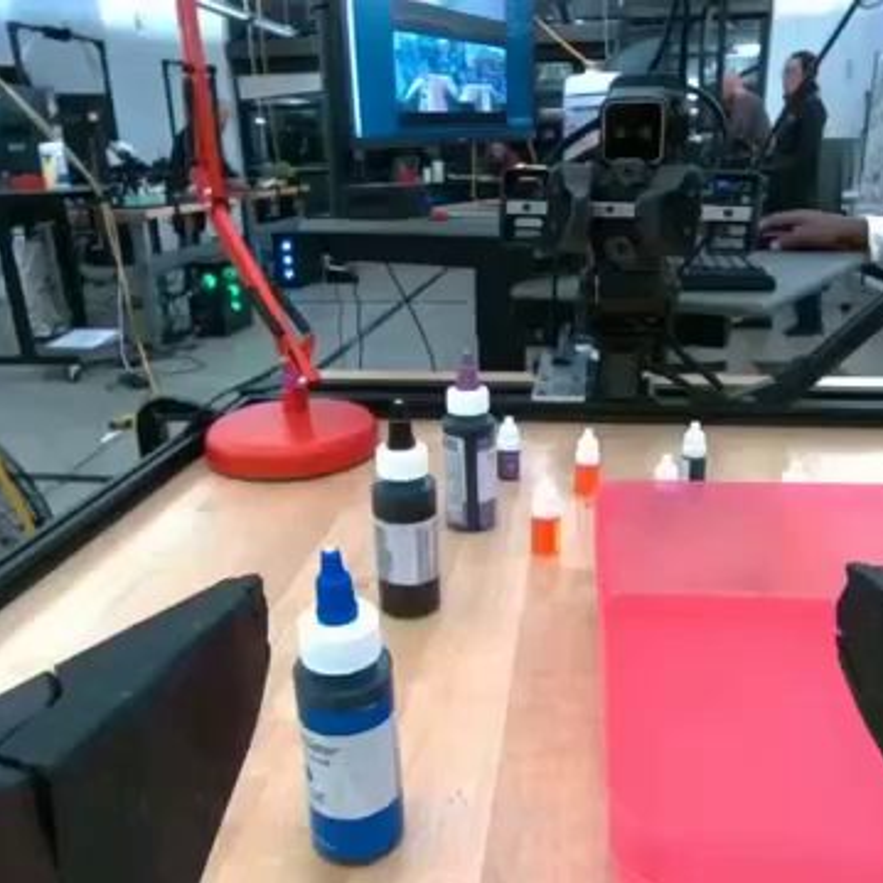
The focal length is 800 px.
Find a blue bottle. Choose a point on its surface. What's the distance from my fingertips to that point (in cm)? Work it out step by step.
Where the fingertips would meet: pixel (547, 589), depth ≈ 11.0 cm
Blue bottle: pixel (345, 689), depth ≈ 26.6 cm
Forward = object depth - fingertip depth = 26.6 - 11.0 = 15.6 cm
Right of the fingertips ≈ -5.3 cm
Down from the fingertips ≈ 6.1 cm
Straight-line distance = √(forward² + right² + down²) = √(15.6² + (-5.3)² + 6.1²) = 17.6 cm
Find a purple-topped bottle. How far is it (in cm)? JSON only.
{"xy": [471, 426], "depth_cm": 51.4}
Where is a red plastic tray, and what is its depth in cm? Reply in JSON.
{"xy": [753, 790], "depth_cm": 32.3}
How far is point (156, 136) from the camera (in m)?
4.630
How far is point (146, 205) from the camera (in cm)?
345.5
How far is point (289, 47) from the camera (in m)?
4.175
